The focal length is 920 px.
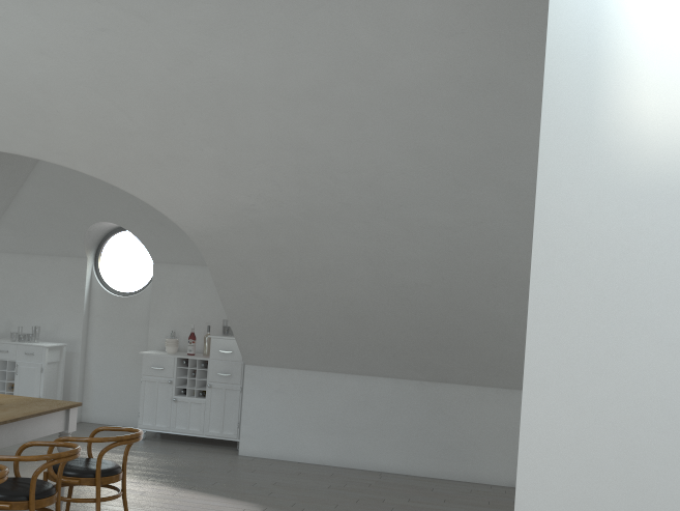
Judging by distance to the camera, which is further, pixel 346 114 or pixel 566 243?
pixel 346 114

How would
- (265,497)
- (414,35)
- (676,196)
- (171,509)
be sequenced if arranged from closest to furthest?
1. (676,196)
2. (414,35)
3. (171,509)
4. (265,497)

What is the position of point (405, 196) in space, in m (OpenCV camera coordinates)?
(0.48, -0.43, 6.78)

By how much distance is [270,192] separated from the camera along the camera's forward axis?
23.0 ft

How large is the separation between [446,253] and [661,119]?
12.2ft

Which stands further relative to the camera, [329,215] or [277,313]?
[277,313]

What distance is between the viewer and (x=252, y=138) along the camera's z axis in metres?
6.59

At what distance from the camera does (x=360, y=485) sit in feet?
26.7

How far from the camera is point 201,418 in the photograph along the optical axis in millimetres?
9431

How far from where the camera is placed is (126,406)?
10.3m

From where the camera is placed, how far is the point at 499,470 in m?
8.60

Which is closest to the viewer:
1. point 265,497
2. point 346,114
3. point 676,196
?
point 676,196

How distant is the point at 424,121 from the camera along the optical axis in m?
6.17

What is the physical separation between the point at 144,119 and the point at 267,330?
266cm

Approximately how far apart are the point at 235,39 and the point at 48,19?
1276mm

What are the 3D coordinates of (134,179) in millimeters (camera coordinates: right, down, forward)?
(-1620, -594, 7187)

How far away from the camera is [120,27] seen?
5.99m

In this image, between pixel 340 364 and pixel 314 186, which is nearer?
pixel 314 186

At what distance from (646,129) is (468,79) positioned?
7.79 feet

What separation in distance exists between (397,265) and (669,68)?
13.3ft

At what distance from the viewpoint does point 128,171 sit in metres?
7.12

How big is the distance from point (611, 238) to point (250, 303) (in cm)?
507

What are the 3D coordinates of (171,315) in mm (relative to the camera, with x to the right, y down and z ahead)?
(-1869, 665, 10096)
